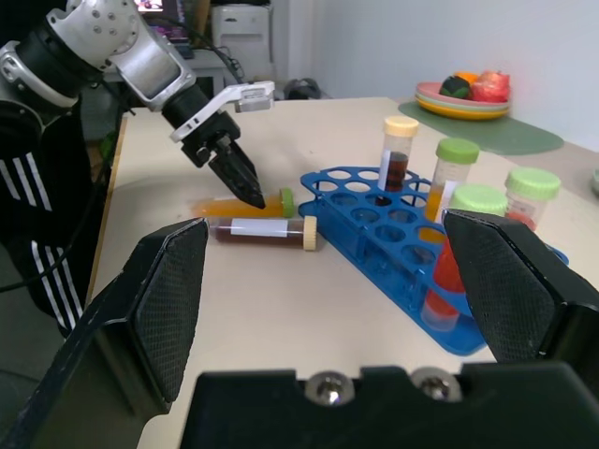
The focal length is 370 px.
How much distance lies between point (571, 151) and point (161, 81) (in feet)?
2.323

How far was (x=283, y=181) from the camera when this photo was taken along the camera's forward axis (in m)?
0.510

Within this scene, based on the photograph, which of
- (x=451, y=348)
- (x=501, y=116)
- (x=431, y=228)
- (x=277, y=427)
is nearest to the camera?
(x=277, y=427)

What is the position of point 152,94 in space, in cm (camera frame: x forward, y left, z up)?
(34.7, 13.5, 12.4)

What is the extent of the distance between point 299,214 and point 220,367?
0.699ft

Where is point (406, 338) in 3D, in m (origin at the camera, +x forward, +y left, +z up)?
(0.294, -0.091, -0.092)

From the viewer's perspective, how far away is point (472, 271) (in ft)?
0.294

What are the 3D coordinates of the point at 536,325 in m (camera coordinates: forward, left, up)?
(0.066, -0.044, -0.019)

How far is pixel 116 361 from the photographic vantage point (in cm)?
6.2

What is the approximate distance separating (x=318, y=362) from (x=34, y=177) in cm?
62.7

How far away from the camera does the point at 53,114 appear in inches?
13.73

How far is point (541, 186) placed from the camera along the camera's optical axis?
0.271 metres

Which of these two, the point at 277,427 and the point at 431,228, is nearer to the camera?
the point at 277,427

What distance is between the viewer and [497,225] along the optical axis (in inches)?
3.14

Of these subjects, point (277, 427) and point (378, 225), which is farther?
point (378, 225)

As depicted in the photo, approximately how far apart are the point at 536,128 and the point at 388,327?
673 millimetres

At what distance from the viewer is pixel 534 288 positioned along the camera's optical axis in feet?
0.219

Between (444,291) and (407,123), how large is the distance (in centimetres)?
18.3

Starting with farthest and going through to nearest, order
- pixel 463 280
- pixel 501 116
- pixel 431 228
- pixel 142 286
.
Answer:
pixel 501 116
pixel 431 228
pixel 463 280
pixel 142 286

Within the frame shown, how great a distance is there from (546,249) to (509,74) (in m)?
0.887

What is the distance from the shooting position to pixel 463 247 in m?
0.094

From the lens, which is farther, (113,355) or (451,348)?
(451,348)

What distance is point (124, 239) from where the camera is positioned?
386mm
